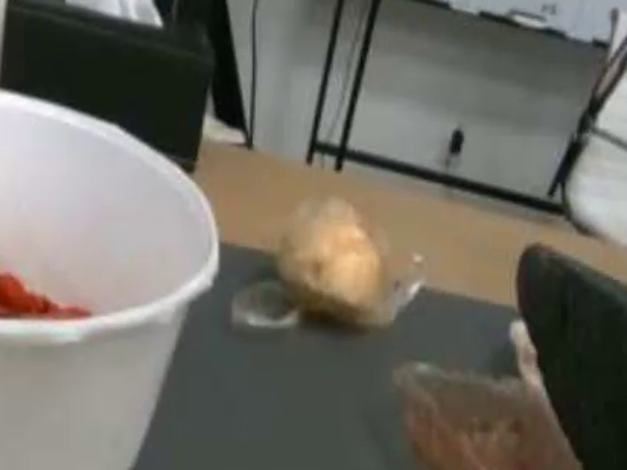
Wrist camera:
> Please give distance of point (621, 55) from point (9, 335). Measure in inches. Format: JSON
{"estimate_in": 107.8}
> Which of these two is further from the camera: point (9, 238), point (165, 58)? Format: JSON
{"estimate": "point (165, 58)"}
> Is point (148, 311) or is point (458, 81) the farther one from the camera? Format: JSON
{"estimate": "point (458, 81)"}
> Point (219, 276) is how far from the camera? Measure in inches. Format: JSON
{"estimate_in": 21.9}
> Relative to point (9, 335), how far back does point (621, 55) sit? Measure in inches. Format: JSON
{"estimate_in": 96.9}
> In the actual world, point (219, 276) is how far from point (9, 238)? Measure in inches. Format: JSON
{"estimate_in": 6.9}
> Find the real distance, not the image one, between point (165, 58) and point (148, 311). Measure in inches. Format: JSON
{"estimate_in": 17.8}
